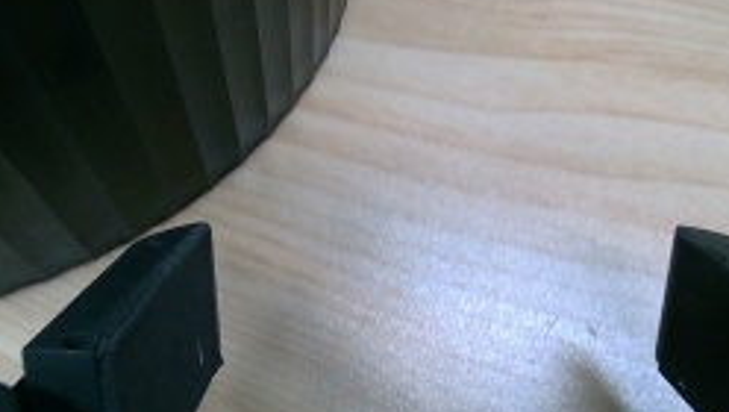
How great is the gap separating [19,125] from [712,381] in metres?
0.097

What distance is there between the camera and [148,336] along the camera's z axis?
7.0 cm

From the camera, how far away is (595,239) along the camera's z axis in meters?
0.125

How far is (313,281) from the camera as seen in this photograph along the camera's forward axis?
4.73 inches

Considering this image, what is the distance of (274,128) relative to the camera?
0.138m

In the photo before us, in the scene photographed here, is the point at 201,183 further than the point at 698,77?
No

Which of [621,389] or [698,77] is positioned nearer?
[621,389]

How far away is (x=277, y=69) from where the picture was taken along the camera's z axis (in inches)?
4.88

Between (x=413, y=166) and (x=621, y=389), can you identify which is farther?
(x=413, y=166)

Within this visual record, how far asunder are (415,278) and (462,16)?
0.071 meters

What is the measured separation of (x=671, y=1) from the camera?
0.159 metres

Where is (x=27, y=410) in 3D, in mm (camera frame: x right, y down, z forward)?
(-33, 20, 63)

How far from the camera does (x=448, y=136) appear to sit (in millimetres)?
137

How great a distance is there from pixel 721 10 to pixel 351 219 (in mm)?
111

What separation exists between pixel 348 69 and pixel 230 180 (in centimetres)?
3.9

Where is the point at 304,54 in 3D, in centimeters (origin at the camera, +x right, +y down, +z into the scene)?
(-1.2, -3.1, 13.3)

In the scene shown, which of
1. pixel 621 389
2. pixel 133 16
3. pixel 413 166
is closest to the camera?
pixel 133 16

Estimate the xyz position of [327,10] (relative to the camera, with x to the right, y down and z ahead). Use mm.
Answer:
(-8, -41, 136)

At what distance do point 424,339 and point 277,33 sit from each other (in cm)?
6.1

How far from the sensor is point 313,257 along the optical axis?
0.123 meters

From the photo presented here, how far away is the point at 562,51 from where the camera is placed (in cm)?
15.0

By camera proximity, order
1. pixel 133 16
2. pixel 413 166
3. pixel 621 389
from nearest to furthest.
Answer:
1. pixel 133 16
2. pixel 621 389
3. pixel 413 166

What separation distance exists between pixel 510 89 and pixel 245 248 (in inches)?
2.70
